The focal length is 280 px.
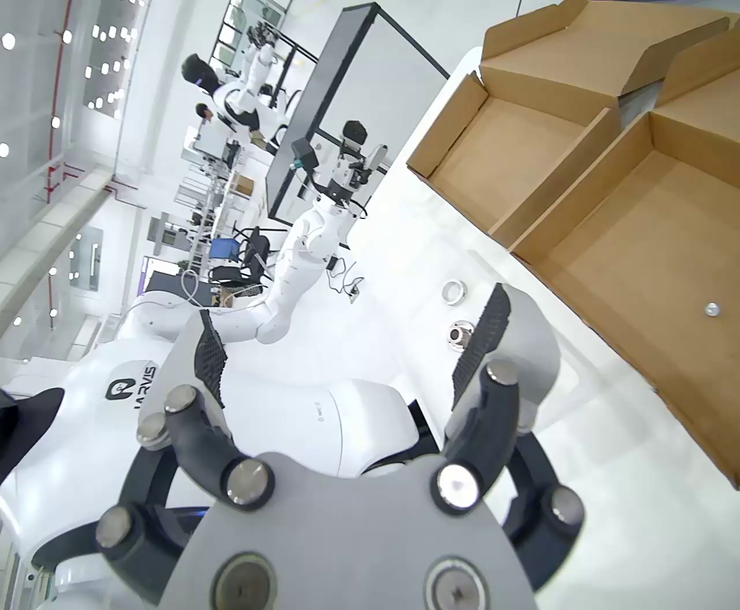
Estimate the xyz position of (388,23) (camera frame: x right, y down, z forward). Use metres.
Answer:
(0.100, -0.780, 0.751)

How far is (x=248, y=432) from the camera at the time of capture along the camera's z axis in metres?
0.41

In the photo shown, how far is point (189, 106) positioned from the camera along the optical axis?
13.293 ft

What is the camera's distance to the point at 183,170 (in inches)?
178.87

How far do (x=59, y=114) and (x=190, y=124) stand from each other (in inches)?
67.51

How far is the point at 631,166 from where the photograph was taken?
0.32 m

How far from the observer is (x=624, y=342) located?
29.8cm

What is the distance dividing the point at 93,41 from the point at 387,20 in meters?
5.22

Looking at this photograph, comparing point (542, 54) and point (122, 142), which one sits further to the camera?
point (122, 142)

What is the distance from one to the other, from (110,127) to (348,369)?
17.138ft

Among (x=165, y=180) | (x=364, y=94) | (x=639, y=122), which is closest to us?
(x=639, y=122)

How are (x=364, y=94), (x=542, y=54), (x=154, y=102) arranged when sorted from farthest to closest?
(x=154, y=102) > (x=364, y=94) > (x=542, y=54)

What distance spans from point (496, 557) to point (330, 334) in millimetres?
2357

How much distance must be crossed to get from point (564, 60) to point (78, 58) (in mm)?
5771

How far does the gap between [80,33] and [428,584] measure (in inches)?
232.67

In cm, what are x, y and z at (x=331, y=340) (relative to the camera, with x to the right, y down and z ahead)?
(-20.1, 37.6, 234.9)

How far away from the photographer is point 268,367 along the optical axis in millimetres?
3302

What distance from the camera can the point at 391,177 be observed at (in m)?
0.79

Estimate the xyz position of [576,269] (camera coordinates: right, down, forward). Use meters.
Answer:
(0.300, -0.036, 0.357)

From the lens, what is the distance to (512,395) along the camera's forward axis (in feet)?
0.24

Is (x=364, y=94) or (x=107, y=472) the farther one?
(x=364, y=94)

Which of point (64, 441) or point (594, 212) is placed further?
point (594, 212)

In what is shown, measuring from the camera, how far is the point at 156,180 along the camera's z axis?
457.8cm
